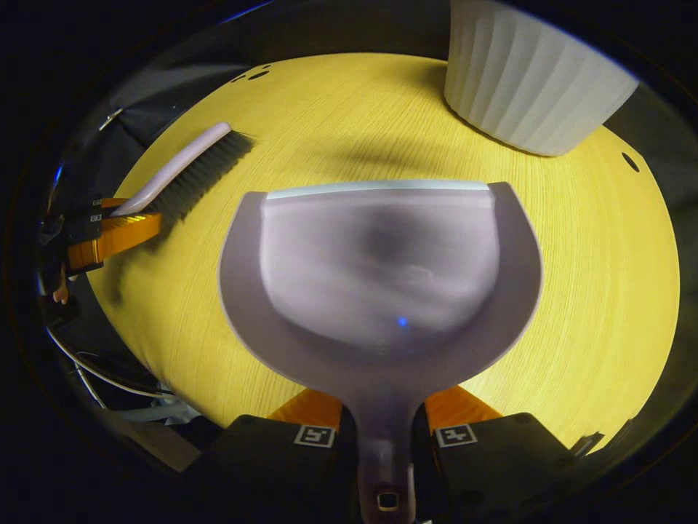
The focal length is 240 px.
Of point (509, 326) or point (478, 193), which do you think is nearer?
point (509, 326)

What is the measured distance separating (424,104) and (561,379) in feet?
1.19

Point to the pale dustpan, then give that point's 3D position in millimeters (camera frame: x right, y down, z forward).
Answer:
(379, 276), at (21, 11, 158)

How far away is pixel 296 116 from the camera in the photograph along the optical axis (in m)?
0.24

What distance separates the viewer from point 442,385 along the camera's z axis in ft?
0.32

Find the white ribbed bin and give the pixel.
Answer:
(531, 88)

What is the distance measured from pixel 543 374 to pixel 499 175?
0.20 meters

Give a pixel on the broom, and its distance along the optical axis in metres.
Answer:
(194,171), 0.203 metres

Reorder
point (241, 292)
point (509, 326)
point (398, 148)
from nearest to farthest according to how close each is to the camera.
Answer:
point (509, 326), point (241, 292), point (398, 148)

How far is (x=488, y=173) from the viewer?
17.2cm

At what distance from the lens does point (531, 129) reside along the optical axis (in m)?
0.13

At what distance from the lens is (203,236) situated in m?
0.20

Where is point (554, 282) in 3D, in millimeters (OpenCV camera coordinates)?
(164, 17, 133)

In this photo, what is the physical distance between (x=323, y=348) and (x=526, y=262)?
0.15m

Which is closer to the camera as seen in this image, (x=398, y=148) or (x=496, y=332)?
(x=496, y=332)

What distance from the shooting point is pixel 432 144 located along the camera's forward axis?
0.629ft

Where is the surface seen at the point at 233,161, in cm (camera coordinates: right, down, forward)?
(-14.0, -13.2, 22.7)

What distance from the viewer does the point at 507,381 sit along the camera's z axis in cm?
12.0

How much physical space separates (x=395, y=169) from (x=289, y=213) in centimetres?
10.0

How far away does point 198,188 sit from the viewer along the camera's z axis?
0.706 feet
